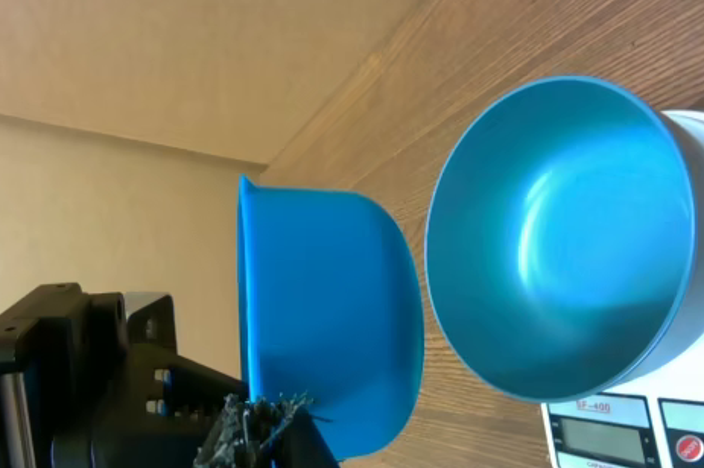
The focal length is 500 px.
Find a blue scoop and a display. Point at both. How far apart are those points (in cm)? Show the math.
Blue scoop: pixel (326, 272), depth ≈ 11.0 cm
Display: pixel (599, 439), depth ≈ 29.3 cm
Difference across the image ≈ 21.2 cm
Depth difference = 29.3 - 11.0 = 18.3 cm
Straight-line distance = √(difference across the image² + depth difference²) = √(21.2² + 18.3²) = 28.0 cm
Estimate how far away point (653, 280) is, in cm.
25.6
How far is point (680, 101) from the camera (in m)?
0.285
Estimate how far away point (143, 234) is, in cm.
91.7
